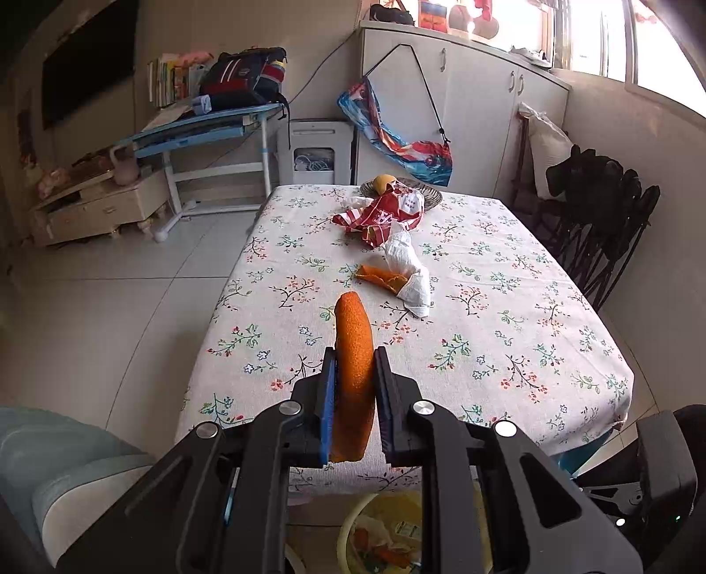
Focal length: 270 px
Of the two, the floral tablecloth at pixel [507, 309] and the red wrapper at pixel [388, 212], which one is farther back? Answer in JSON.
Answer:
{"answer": "red wrapper"}
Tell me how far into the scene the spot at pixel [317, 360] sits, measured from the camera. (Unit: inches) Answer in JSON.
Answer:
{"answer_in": 8.9}
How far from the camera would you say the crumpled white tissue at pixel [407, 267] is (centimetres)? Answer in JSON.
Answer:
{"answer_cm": 29.0}
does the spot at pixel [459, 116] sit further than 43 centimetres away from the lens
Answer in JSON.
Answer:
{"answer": true}
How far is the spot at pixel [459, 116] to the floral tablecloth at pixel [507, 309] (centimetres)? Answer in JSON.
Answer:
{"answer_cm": 120.6}
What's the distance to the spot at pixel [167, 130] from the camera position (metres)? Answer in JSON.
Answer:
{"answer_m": 0.824}
